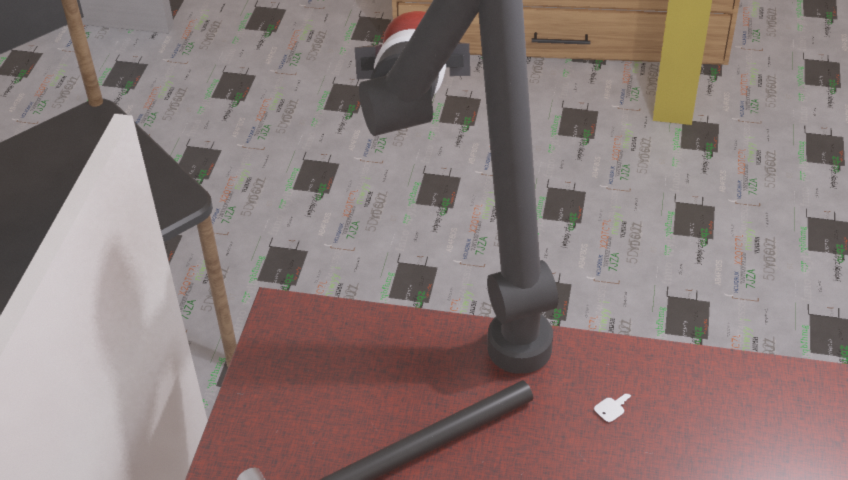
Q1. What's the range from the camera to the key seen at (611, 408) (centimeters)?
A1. 137 cm.

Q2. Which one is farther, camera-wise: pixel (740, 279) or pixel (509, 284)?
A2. Pixel (740, 279).

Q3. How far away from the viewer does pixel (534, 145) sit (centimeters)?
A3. 306 cm.

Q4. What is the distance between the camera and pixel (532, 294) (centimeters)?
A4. 133 cm.

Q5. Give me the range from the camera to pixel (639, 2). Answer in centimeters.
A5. 314 cm.

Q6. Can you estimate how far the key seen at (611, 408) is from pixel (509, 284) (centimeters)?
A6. 18 cm.

